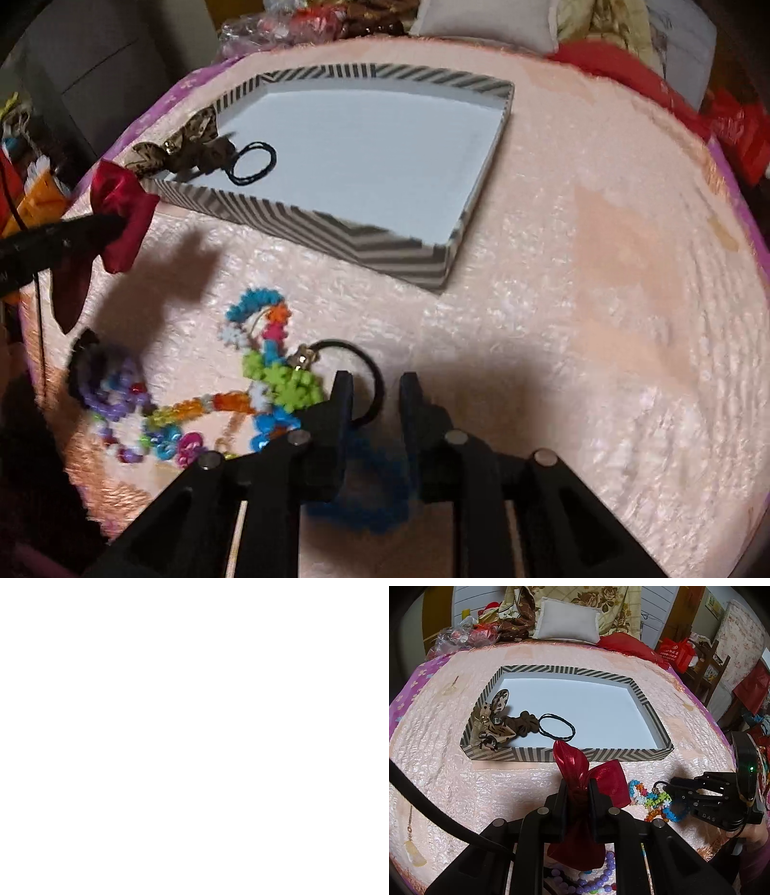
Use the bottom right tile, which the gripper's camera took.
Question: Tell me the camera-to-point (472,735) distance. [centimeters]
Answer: 13.0 cm.

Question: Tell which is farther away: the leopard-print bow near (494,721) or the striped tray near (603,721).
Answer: The striped tray.

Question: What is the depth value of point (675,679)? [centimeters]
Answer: 50.1 cm.

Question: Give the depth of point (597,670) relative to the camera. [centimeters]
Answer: 41.2 cm.

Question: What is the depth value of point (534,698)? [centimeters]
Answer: 26.8 cm.

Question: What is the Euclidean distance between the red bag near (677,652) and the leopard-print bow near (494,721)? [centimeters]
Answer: 138.0 cm.

